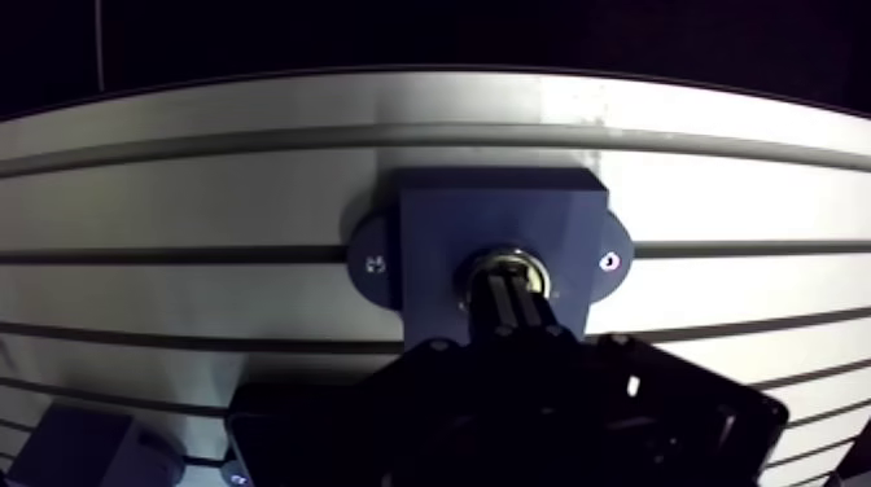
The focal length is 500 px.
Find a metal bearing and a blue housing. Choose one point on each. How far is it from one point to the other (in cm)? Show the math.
Metal bearing: pixel (508, 257), depth ≈ 17.5 cm
Blue housing: pixel (428, 220), depth ≈ 17.3 cm
Difference across the image ≈ 3.1 cm
Depth difference = 17.5 - 17.3 = 0.2 cm
Straight-line distance = sqrt(difference across the image^2 + depth difference^2) = sqrt(3.1^2 + 0.2^2) = 3.1 cm
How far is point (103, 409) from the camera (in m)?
0.259
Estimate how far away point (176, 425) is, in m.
0.261
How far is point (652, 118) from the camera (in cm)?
17.7
